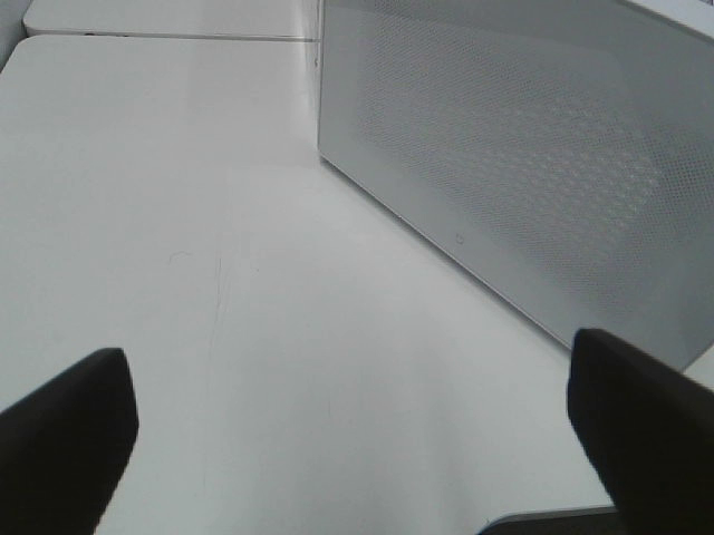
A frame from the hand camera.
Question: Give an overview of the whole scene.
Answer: A mostly bare, smooth white surface with a few faint marks fills much of the view. A grey panel with a fine dotted pattern stands at the upper right, and two dark gripper fingers reach in from the lower left and lower right. Part of a dark object shows at the bottom edge.

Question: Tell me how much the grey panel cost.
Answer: I can't tell the panel's price from the photo.

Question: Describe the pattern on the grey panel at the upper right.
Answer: A fine grid of small dots

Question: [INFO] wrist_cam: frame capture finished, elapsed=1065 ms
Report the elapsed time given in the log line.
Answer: The elapsed time is 1065 ms.

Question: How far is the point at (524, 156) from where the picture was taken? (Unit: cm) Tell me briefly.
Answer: It's about 36.3 centimetres away.

